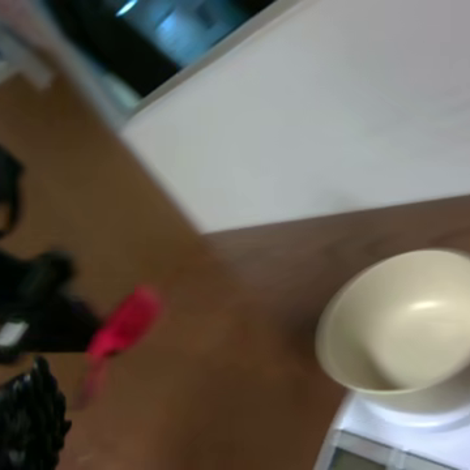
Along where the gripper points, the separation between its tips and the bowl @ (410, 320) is 30.8 cm.
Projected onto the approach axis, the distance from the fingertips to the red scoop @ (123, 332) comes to 22.5 cm.
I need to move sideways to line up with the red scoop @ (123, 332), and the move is 11.6 cm to the left.
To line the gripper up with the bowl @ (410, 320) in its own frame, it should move 16.6 cm to the right and 20.6 cm down.
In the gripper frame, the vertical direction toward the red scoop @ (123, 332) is down.
